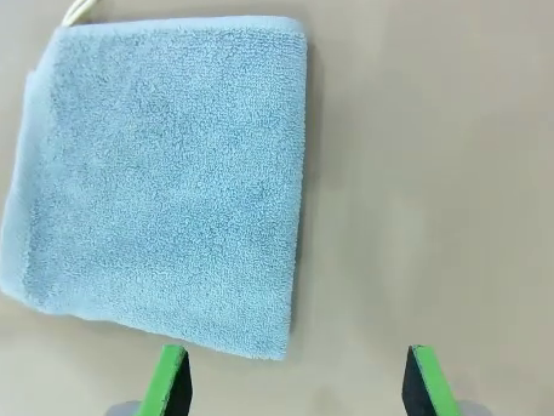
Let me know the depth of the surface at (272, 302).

It's about 23.2 centimeters away.

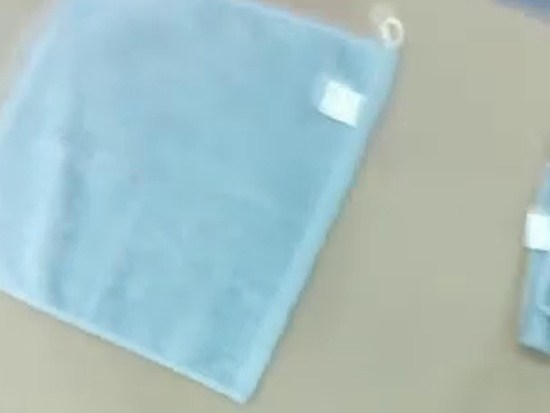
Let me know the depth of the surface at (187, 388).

It's about 55.7 centimeters away.

